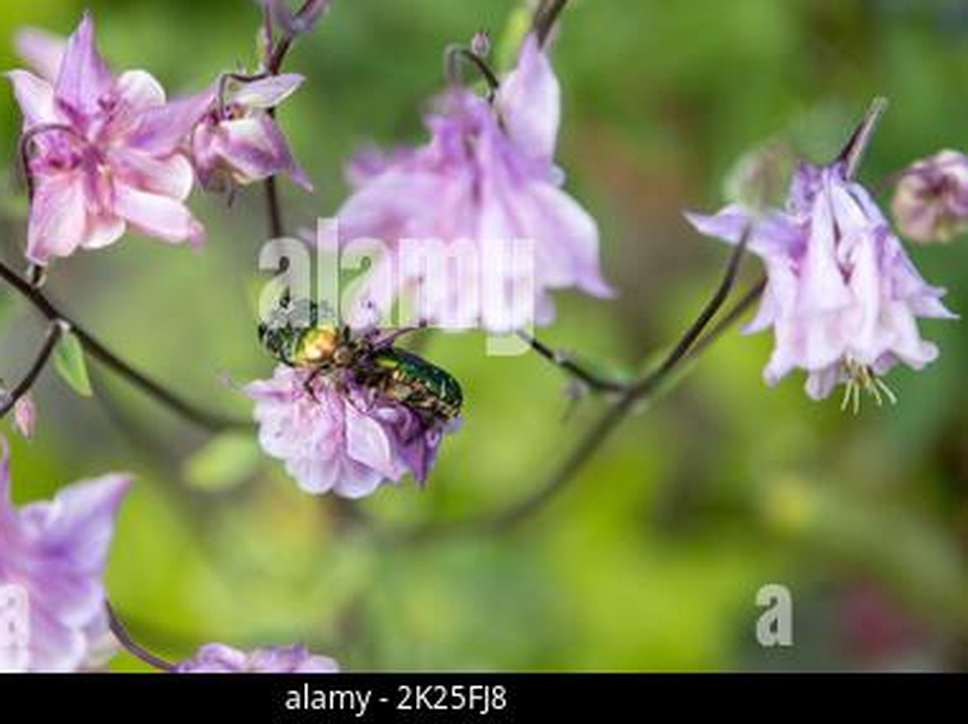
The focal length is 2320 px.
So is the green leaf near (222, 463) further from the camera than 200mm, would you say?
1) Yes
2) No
1)
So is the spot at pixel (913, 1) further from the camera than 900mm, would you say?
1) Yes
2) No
2)
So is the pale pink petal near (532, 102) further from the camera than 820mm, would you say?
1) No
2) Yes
1)
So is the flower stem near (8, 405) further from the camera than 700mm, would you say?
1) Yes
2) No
2)
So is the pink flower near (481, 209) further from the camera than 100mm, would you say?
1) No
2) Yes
2)
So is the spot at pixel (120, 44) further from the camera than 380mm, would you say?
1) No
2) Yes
2)
